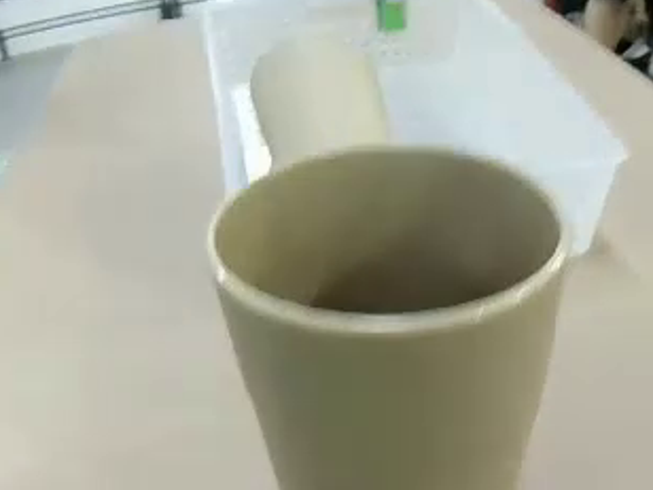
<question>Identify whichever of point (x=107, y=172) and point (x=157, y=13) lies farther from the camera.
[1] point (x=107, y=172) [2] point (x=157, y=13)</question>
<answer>[2] point (x=157, y=13)</answer>
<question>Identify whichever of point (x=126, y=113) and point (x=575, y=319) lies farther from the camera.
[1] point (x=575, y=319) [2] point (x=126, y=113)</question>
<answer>[2] point (x=126, y=113)</answer>
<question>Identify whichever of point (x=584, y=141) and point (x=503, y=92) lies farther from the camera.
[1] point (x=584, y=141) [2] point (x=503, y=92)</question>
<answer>[2] point (x=503, y=92)</answer>
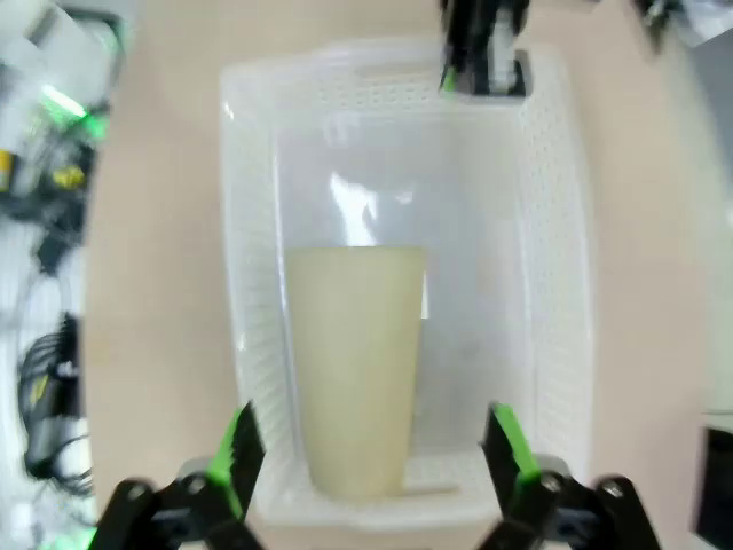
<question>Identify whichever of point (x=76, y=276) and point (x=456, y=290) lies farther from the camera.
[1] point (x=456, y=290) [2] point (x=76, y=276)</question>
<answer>[2] point (x=76, y=276)</answer>
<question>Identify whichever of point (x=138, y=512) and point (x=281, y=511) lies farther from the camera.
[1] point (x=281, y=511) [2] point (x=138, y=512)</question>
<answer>[1] point (x=281, y=511)</answer>
